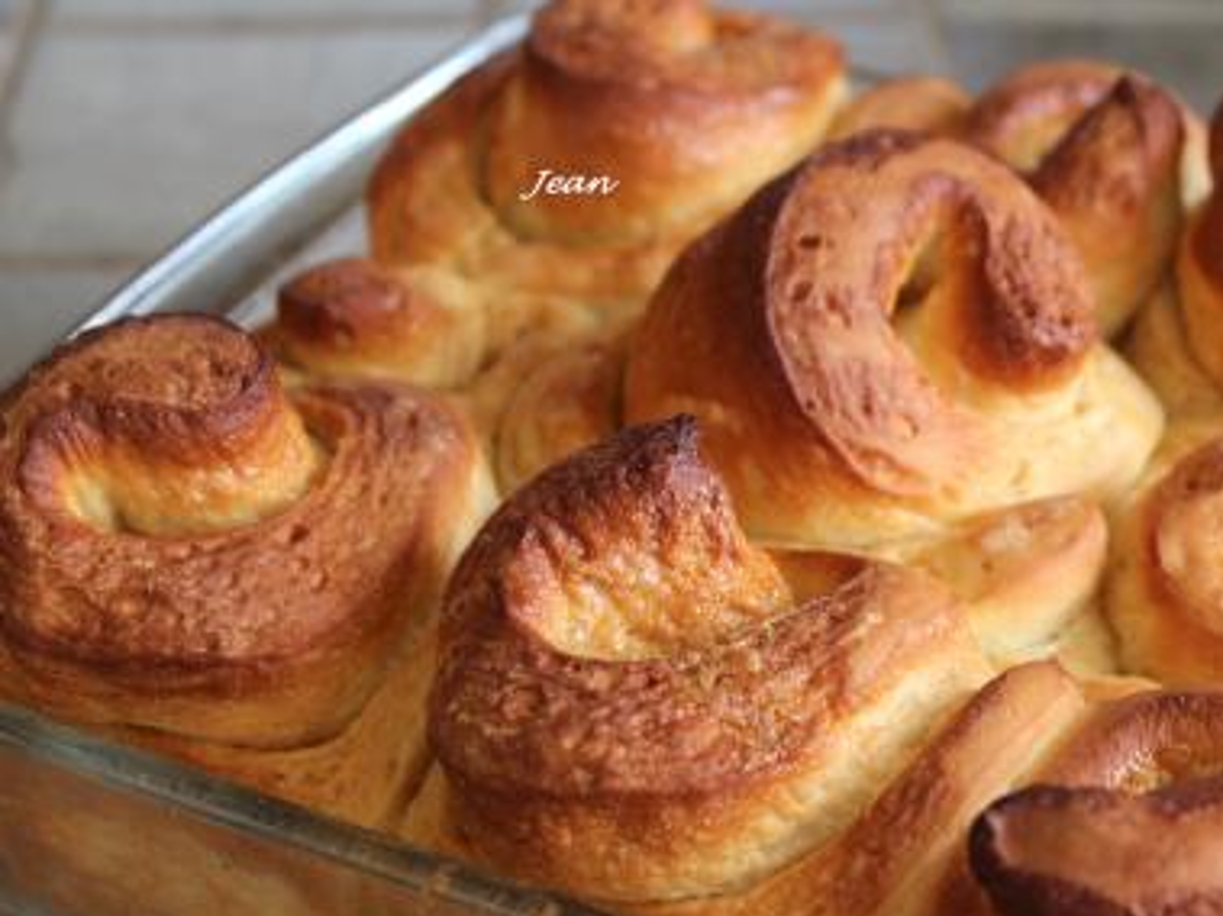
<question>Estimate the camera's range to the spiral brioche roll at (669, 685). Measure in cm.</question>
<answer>50.0</answer>
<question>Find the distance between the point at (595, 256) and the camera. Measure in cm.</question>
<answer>64.0</answer>
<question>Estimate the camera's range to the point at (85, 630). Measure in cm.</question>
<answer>53.3</answer>
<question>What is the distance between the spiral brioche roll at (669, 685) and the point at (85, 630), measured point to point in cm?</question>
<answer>10.0</answer>
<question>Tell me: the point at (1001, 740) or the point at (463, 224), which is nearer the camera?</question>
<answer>point at (1001, 740)</answer>
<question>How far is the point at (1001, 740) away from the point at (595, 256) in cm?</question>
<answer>17.9</answer>
